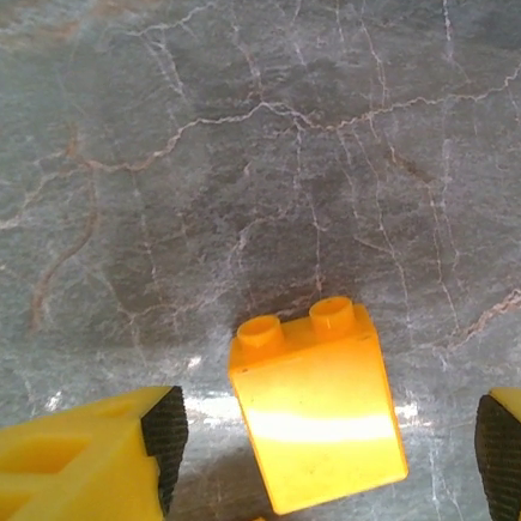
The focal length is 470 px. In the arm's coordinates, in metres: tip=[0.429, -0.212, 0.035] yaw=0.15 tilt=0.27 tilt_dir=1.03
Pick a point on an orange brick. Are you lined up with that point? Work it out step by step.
Orange brick: pixel (316, 419)
Going straight down, the gripper lands at: (327, 397)
Gap right in the picture ≈ -0.003 m
Gap up in the picture ≈ -0.005 m
Picture right, in the arm's axes = (cos(yaw), sin(yaw)) = (cos(0.15), sin(0.15)) = (0.989, 0.149)
Picture up, in the arm's axes = (-sin(yaw), cos(yaw)) = (-0.149, 0.989)
Move = gap right × picture right + gap up × picture up = -0.003 × (0.989, 0.149) + (-0.005) × (-0.149, 0.989) = (-0.002, -0.005) m
New position = tip + move = (0.429, -0.212) + (-0.002, -0.005) = (0.427, -0.217) m
Length of the move = √((-0.002)² + (-0.005)²) = 0.005 m
Lined up (within 0.02 m)? 0.005 < 0.02, so yes
